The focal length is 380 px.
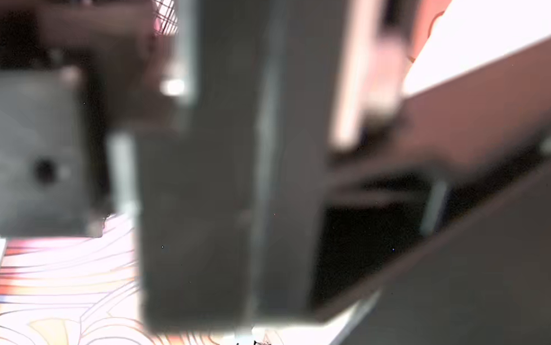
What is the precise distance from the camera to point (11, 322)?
1.597 ft

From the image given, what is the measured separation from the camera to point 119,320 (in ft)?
1.77

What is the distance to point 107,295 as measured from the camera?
0.52 metres

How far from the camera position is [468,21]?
0.43 m

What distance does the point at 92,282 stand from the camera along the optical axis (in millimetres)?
507

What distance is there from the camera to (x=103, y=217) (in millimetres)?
49
